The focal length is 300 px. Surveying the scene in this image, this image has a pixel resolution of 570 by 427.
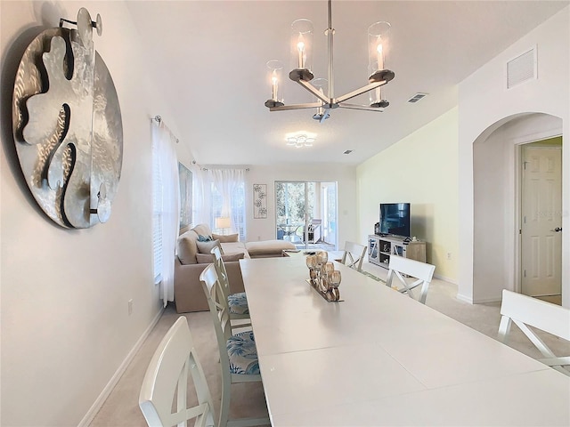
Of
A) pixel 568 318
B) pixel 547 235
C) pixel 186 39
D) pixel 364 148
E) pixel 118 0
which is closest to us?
pixel 568 318

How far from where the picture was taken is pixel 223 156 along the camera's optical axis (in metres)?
6.83

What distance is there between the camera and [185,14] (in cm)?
251

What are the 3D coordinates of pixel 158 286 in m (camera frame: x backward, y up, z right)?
(-3.36, -0.83, -1.44)

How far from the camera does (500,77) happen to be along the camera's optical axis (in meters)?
3.21

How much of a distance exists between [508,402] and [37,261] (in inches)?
69.4

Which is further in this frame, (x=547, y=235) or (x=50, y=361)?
(x=547, y=235)

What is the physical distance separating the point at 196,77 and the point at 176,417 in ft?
11.8

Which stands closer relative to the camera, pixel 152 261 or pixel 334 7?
pixel 334 7

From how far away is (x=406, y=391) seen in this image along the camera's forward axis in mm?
779

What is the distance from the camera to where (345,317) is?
129cm

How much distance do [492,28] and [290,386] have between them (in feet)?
11.6

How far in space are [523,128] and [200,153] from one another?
18.5 feet

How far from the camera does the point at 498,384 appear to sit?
81 cm

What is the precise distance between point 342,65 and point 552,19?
1857 millimetres

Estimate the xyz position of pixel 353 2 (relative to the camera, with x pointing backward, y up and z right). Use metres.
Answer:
(-2.45, 1.75, 0.56)

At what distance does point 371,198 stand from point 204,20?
557cm

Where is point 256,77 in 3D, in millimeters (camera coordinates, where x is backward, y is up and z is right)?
(-3539, 1625, -346)

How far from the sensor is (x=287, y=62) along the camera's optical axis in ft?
10.8

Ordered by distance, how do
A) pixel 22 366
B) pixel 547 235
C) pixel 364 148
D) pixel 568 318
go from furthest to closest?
pixel 364 148, pixel 547 235, pixel 22 366, pixel 568 318

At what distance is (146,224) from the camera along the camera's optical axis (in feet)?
9.53

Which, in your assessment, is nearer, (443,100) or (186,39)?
(186,39)

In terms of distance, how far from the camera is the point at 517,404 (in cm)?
73
